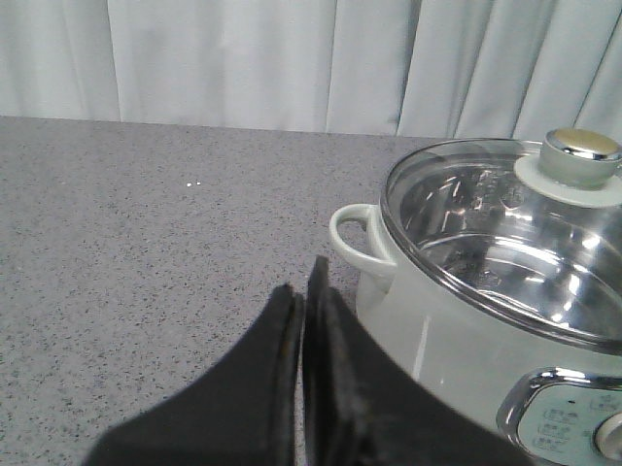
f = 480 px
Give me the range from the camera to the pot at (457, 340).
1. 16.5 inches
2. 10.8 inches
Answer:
2. 10.8 inches
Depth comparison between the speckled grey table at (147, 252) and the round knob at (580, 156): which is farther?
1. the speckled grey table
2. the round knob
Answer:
1. the speckled grey table
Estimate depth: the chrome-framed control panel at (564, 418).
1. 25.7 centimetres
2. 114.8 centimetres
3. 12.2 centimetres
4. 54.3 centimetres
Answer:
1. 25.7 centimetres
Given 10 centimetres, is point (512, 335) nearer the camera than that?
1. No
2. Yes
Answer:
1. No
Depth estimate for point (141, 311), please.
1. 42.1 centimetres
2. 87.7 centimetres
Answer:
1. 42.1 centimetres
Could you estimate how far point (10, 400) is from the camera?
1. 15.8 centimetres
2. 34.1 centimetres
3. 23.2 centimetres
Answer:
2. 34.1 centimetres
